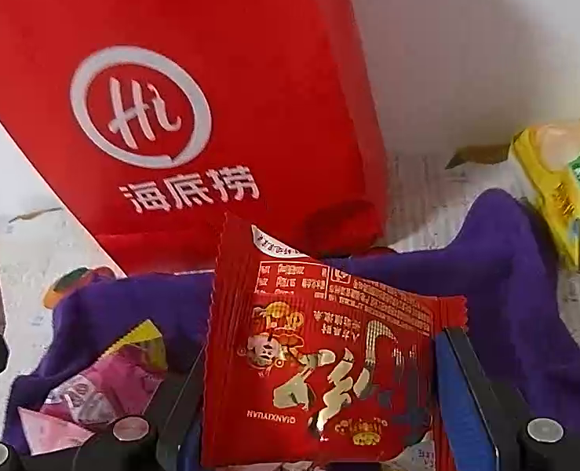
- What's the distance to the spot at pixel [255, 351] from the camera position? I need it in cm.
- About 9 cm
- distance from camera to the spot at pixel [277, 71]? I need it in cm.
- About 23 cm
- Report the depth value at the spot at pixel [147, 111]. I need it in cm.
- About 25 cm
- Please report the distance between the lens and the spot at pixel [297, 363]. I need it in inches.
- About 4 in
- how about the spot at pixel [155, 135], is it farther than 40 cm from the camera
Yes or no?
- No
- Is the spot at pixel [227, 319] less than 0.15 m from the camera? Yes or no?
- Yes
